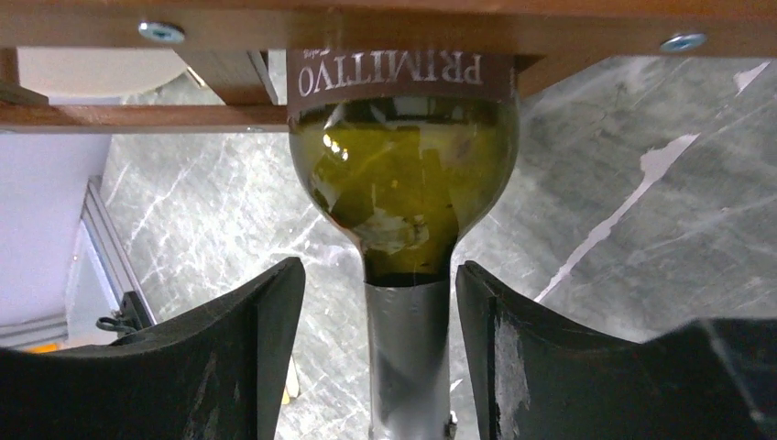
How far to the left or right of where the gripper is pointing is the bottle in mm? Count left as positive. -8
